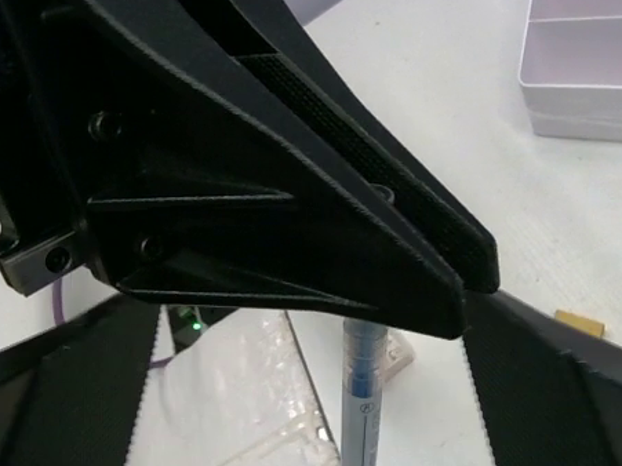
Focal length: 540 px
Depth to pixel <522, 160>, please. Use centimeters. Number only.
47.0
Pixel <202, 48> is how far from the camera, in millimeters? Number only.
94
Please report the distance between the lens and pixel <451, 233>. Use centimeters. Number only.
10.3
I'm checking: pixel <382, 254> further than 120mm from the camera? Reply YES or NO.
NO.
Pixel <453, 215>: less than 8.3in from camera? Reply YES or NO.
YES.
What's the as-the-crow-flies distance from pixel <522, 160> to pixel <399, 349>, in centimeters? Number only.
19.7
